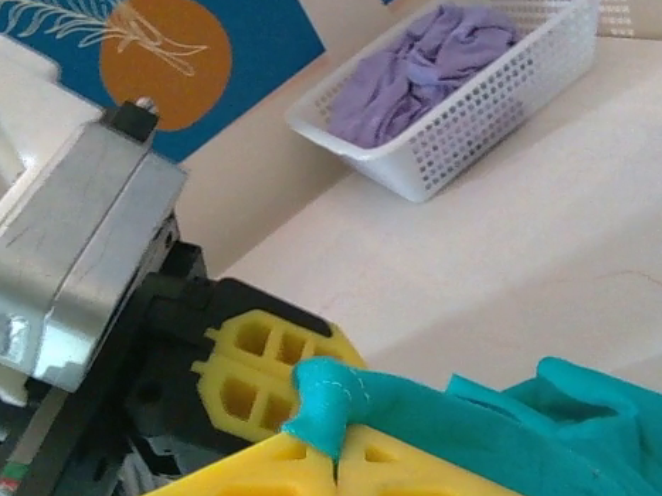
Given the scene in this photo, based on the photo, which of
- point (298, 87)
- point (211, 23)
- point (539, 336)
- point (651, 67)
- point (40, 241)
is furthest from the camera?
point (298, 87)

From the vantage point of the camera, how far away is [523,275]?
47.9 centimetres

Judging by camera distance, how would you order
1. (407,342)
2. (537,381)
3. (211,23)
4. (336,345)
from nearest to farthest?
(336,345), (537,381), (407,342), (211,23)

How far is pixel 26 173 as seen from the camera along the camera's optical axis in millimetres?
103

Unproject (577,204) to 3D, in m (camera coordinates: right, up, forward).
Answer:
(0.225, 0.039, 0.506)

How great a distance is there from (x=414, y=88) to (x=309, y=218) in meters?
0.207

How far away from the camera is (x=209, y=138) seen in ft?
2.398

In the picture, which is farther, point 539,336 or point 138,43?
point 138,43

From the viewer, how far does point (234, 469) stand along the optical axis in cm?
7.4

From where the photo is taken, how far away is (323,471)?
0.074 metres

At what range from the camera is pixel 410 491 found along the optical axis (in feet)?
0.230

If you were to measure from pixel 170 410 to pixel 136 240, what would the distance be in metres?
0.055

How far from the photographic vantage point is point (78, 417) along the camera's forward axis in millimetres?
136

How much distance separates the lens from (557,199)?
52.6 centimetres

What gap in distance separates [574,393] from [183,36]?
588 millimetres

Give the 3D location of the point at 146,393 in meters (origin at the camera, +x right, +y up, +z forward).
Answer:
(-0.050, -0.039, 0.149)

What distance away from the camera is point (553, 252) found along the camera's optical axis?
48.0 cm

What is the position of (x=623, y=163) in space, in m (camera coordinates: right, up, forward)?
(0.272, 0.079, 0.516)

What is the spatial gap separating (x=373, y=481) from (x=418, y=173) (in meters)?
0.529

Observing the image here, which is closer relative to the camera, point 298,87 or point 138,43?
point 138,43

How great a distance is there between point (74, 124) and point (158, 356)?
69mm

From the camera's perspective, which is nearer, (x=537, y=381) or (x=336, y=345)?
(x=336, y=345)

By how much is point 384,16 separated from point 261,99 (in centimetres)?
21.8
